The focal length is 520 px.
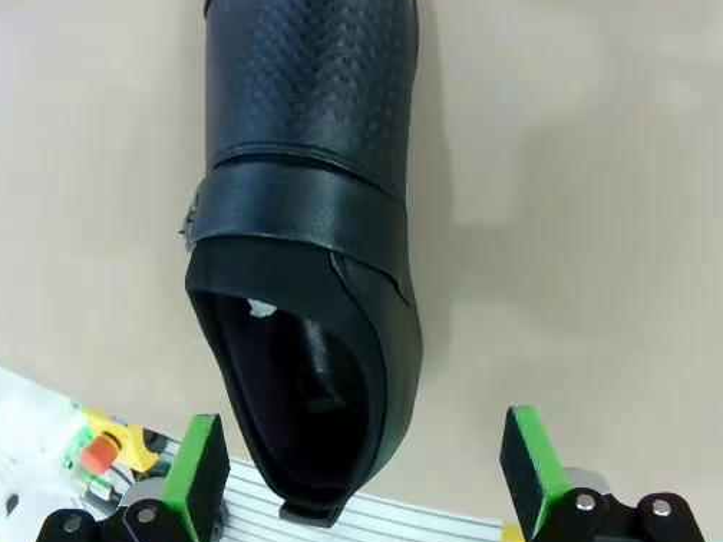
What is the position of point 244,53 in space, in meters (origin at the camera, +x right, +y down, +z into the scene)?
(-0.038, -0.071, 0.158)

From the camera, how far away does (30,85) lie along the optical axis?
0.837 ft

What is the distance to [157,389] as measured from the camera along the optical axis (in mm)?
337

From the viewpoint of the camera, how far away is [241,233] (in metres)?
0.143

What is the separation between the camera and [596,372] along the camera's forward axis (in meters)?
0.234

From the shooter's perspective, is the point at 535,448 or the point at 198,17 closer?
the point at 535,448

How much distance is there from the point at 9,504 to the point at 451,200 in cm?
62.9

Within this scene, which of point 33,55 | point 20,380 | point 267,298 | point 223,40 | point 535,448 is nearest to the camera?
point 535,448

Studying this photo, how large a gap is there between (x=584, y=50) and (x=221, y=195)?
14.3cm

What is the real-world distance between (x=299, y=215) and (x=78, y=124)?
7.69 inches

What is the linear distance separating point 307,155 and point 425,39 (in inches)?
3.29

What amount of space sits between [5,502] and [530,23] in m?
0.699

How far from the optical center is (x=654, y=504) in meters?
0.084

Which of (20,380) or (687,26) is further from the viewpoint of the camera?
(20,380)

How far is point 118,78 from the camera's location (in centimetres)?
23.7

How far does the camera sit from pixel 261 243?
14.3 centimetres

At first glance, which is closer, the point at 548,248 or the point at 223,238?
the point at 223,238

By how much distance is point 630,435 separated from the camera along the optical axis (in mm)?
244

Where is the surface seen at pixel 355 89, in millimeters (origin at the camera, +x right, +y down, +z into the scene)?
(-2, -55, 151)

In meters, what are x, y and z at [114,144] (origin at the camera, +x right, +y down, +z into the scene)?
(-0.134, -0.069, 0.256)

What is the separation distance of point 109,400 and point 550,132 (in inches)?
13.99

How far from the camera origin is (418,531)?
53.8 cm

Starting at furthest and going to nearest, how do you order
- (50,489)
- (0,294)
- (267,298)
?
(50,489) → (0,294) → (267,298)
